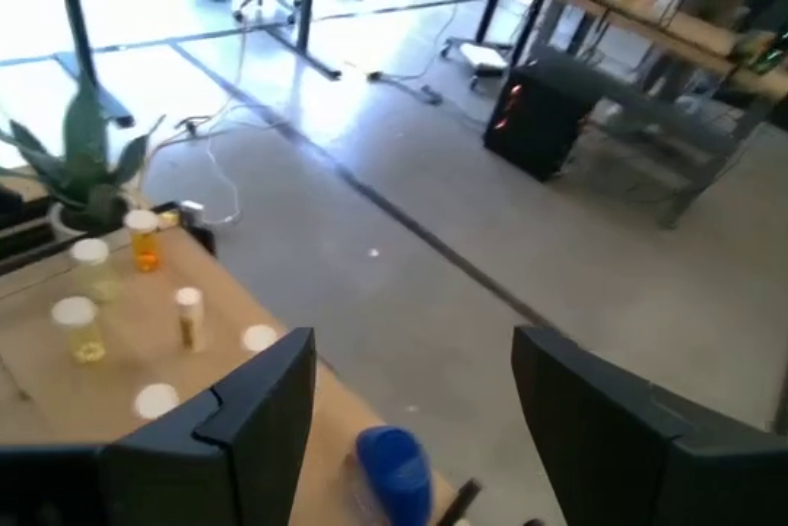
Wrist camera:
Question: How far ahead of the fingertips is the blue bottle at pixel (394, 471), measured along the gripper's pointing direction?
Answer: ~13.4 centimetres.

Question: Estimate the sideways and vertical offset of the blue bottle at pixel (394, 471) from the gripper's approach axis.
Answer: 0.1 centimetres to the right, 16.8 centimetres down.

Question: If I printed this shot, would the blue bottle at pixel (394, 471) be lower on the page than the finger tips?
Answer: Yes.

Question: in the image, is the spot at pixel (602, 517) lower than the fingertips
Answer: Yes.

